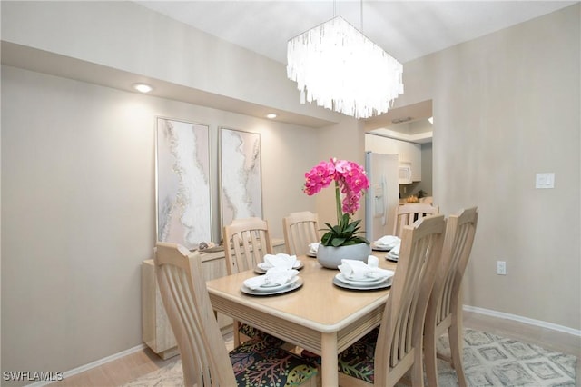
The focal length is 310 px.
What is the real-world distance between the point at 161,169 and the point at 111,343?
1.39 meters

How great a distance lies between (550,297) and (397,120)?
2.44m

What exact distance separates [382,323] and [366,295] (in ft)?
0.47

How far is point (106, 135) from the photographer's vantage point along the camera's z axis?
2359 millimetres

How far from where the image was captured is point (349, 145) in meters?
3.93

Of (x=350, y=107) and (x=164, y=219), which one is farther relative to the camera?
(x=164, y=219)

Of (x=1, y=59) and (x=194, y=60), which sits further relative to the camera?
(x=194, y=60)

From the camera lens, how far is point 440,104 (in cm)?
317

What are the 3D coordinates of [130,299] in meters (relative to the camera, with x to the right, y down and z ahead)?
(-1.28, 0.84, 2.46)

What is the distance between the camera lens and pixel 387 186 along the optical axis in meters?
4.72

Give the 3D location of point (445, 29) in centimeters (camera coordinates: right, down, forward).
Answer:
(138, -146, 274)

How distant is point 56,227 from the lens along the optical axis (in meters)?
2.12

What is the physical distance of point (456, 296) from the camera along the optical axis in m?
1.84

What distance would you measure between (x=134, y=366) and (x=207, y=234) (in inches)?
44.5

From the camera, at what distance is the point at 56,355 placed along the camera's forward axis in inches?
82.1

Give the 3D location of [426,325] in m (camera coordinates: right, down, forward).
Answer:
(0.71, 0.69, 1.60)

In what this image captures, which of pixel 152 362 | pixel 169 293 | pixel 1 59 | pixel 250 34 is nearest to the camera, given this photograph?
pixel 169 293

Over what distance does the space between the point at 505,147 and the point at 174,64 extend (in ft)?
9.56

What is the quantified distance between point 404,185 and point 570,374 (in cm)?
482

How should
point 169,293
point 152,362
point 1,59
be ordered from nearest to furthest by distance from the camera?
point 169,293, point 1,59, point 152,362

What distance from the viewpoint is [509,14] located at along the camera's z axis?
8.32ft

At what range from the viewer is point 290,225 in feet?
7.65
